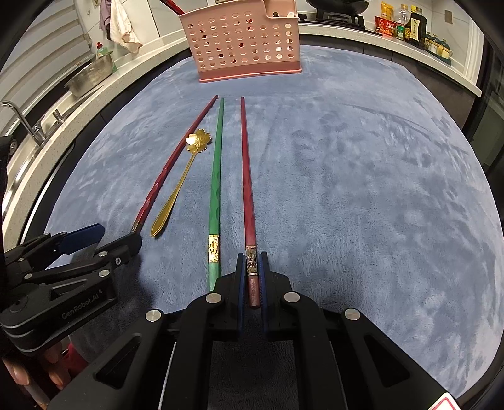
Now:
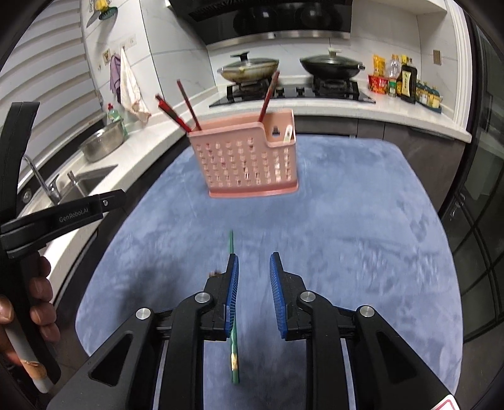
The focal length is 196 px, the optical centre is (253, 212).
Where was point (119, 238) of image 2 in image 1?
[95, 142]
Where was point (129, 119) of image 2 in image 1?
[119, 54]
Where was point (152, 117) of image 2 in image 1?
[143, 47]
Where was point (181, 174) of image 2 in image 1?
[171, 76]
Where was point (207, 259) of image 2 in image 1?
[189, 126]
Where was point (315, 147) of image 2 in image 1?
[319, 51]
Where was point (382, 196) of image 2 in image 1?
[396, 90]
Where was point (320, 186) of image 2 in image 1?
[327, 72]
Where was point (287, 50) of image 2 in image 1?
out of view
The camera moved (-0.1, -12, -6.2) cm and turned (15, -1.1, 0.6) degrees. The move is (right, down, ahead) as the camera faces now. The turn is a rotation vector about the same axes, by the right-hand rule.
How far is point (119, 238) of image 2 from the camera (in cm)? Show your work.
Match in image 1: (95, 142)
Lens distortion: too large to triangulate
Depth by eye ≈ 37.2 cm
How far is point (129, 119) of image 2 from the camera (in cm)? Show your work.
Match in image 1: (119, 54)
Lens distortion: too large to triangulate
Depth by eye ≈ 82.0 cm
